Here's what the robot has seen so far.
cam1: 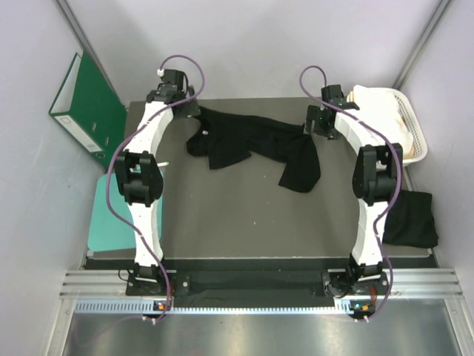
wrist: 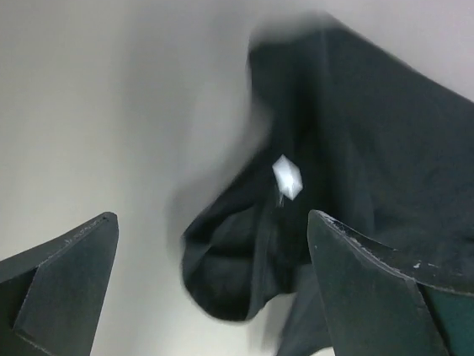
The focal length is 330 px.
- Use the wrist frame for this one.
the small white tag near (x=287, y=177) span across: 3.1 centimetres.
